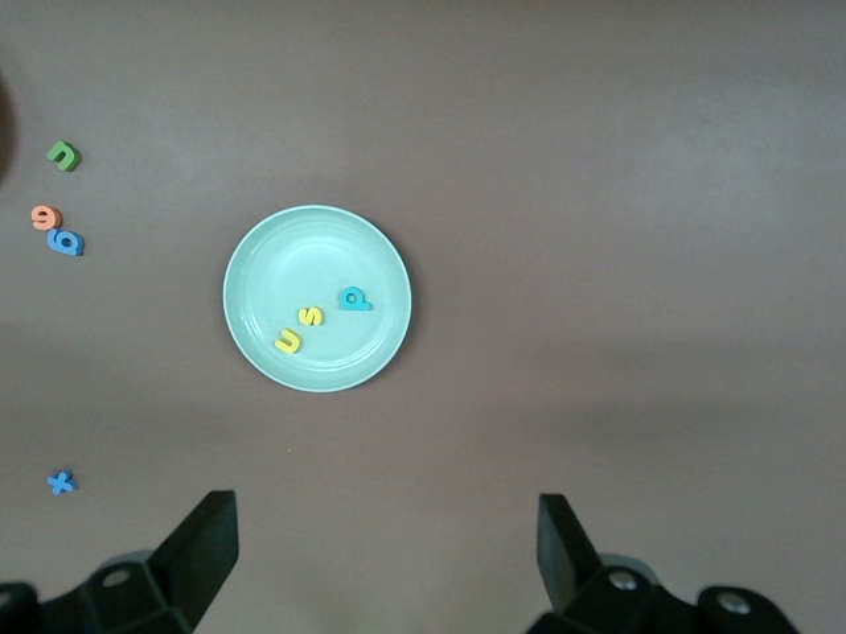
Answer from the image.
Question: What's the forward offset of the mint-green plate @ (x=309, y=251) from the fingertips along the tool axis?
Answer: Approximately 400 millimetres.

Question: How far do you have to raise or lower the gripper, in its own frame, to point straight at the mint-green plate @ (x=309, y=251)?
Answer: Move the gripper 87 millimetres up.

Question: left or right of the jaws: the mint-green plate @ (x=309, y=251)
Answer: Left, judging by the image.

